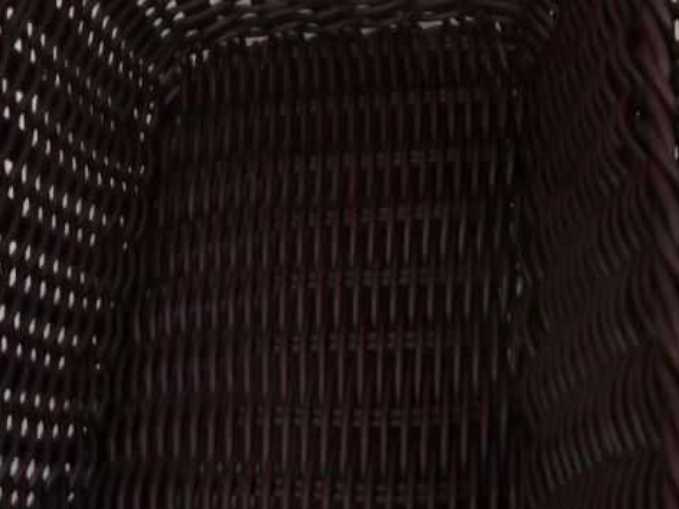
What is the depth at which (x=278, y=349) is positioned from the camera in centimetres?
31.7

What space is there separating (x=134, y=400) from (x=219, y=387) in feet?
0.103

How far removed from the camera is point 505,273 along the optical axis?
0.308 metres

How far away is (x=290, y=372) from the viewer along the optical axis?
31.3cm

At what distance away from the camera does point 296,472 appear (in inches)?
11.84

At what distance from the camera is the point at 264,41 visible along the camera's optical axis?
1.188ft

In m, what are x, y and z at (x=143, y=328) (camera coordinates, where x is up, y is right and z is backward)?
(-0.027, -0.072, -0.330)

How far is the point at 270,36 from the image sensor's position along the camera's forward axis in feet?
1.186

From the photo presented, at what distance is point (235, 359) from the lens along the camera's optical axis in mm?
319

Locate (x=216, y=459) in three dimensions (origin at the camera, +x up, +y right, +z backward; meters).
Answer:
(-0.070, -0.042, -0.307)

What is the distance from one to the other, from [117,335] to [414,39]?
162mm

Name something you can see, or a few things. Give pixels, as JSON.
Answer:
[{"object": "empty basket", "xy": [330, 317]}]

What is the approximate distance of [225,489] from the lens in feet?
0.995
